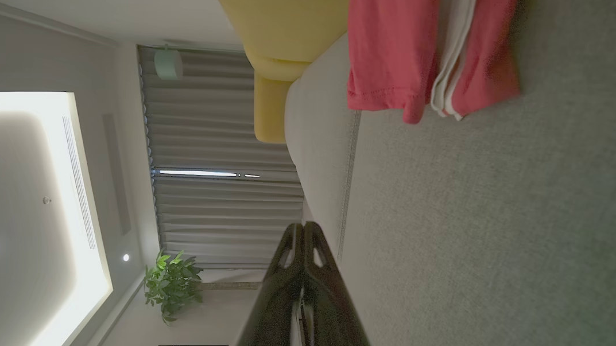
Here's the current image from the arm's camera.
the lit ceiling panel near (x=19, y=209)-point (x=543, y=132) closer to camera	point (x=543, y=132)
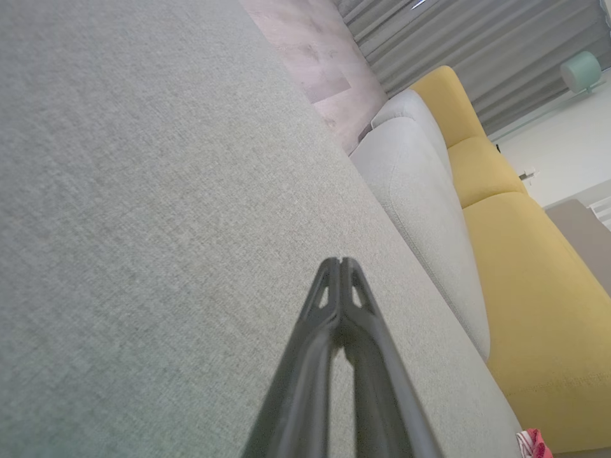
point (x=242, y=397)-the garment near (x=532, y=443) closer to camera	point (x=242, y=397)
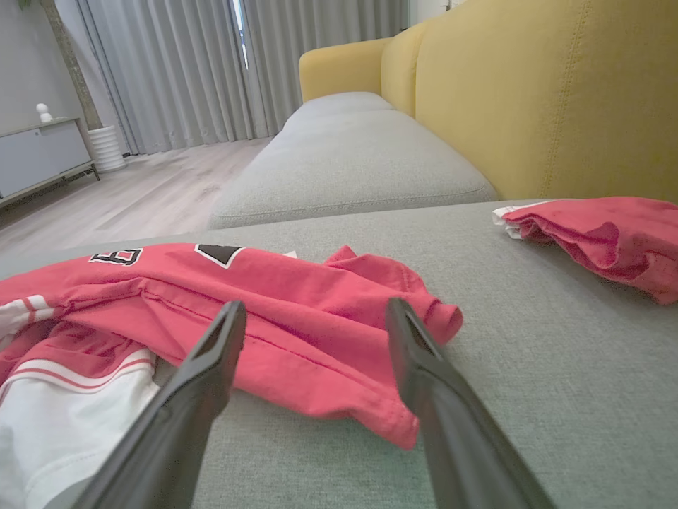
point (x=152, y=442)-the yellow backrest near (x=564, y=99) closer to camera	point (x=152, y=442)
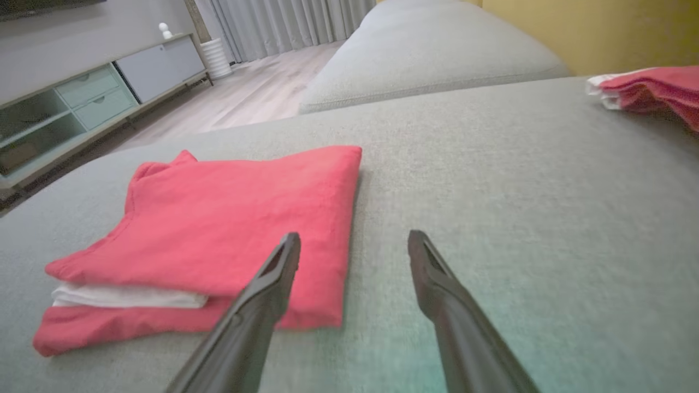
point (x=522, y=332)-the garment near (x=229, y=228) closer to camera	point (x=522, y=332)
